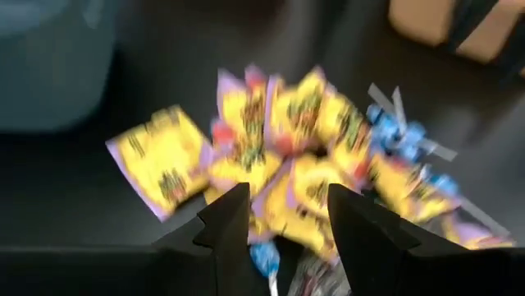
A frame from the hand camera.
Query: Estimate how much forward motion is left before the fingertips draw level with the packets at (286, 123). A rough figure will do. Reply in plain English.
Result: The approach-axis offset between the TCP and the packets at (286, 123) is 13 cm.
